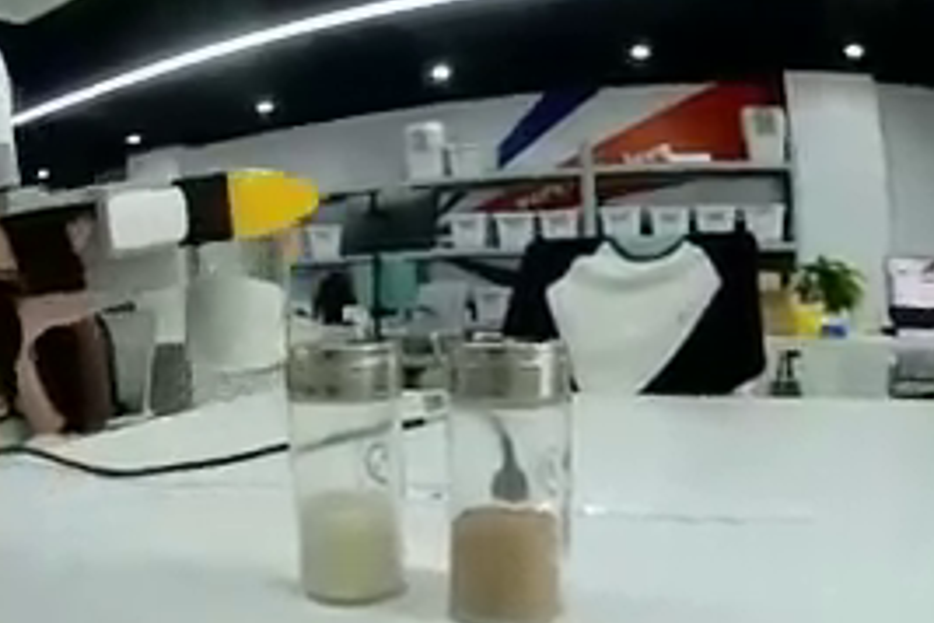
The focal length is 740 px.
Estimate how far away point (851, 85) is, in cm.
392.5
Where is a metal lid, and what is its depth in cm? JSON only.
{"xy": [487, 372], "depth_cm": 29.7}
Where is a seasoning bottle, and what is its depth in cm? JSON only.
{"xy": [348, 460], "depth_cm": 33.6}
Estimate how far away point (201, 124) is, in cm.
588.8
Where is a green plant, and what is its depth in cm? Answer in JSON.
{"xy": [830, 285], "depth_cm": 263.4}
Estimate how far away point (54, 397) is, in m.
2.005
